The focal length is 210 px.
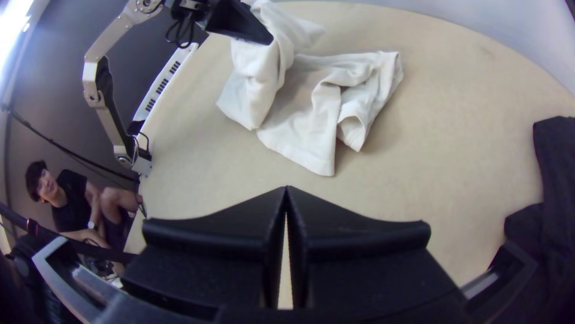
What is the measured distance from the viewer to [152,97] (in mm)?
1021

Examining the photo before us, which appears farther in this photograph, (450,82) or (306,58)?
(306,58)

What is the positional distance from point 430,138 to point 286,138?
200mm

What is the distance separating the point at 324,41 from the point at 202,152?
0.34 m

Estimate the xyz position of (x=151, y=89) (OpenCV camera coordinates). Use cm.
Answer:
(-81.7, -28.9, 100.9)

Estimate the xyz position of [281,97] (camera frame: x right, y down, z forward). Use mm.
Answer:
(-11, -65, 330)

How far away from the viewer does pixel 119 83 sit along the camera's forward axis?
102.2 cm

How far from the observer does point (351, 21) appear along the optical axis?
347 millimetres

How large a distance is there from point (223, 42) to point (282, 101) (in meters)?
0.44

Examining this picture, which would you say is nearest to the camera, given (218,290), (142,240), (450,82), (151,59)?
(218,290)

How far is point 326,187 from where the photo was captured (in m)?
0.25

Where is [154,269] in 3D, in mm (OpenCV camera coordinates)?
(-30, 29, 31)

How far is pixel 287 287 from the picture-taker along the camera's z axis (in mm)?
213

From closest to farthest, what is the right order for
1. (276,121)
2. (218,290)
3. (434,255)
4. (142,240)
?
(218,290)
(434,255)
(276,121)
(142,240)

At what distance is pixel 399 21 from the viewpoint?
28.8 centimetres

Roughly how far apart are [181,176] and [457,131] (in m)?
0.52

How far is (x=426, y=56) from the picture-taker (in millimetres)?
240

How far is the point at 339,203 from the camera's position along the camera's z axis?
0.23m

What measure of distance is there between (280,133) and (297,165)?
0.200 feet

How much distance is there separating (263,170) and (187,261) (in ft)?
0.90

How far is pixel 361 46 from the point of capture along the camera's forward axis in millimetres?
310

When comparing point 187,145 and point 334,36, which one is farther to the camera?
point 187,145

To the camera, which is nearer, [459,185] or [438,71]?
[459,185]
